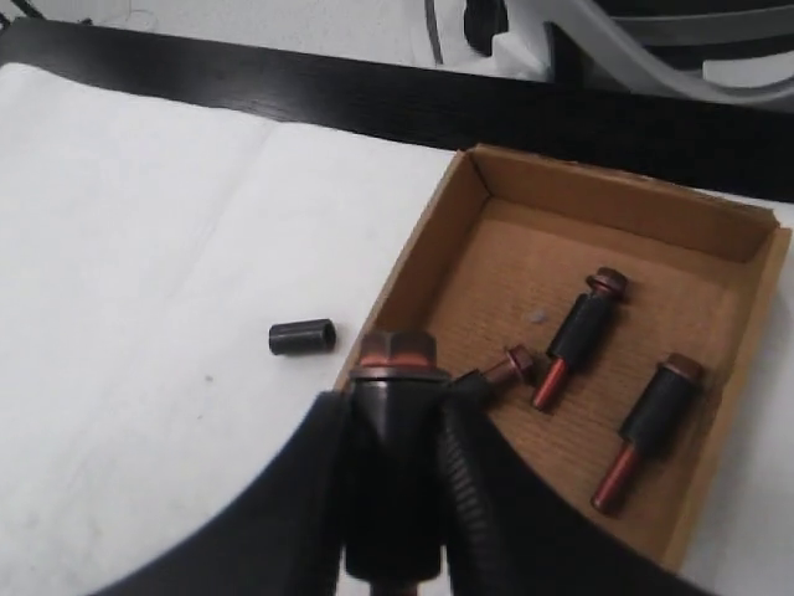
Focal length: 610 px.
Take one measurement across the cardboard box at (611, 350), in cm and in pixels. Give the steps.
Actual span ~ 15.8 cm
Endpoints: (393, 271), (739, 397)
Span in the image = sqrt((739 - 393)**2 + (397 - 271)**2) = 368 px
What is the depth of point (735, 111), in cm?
33.4
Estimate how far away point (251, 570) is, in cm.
6.3
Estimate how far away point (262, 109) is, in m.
0.459
